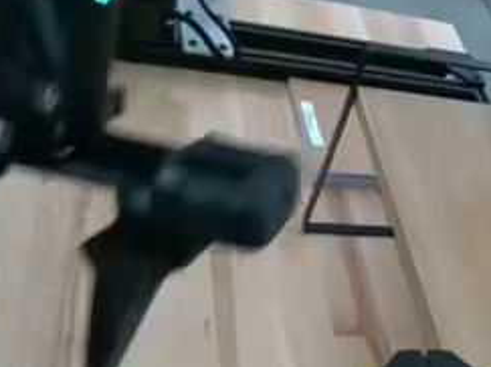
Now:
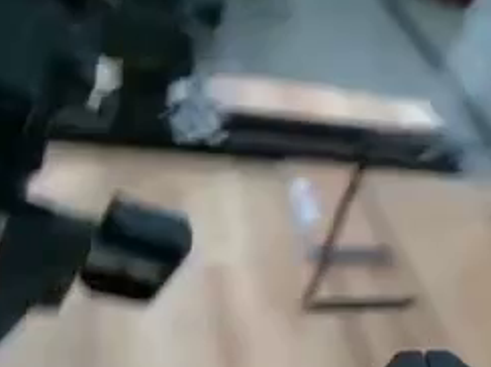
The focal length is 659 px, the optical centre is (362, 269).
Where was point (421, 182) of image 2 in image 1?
[425, 105]
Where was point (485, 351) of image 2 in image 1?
[474, 291]
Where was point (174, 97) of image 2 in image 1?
[178, 10]
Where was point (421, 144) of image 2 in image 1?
[440, 67]
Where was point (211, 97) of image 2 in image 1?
[219, 11]
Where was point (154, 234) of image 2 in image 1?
moved
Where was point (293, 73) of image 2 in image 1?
out of view
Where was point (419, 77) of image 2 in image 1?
out of view
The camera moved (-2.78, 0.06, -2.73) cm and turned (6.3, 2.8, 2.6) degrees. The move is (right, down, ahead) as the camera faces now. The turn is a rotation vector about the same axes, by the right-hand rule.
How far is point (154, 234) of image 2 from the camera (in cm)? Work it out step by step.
Match in image 1: it moved, so can't triangulate
Estimated depth ≈ 26.6 cm
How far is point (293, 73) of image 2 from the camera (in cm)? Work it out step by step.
Match in image 1: out of view, so can't triangulate
Estimated depth ≈ 270.5 cm
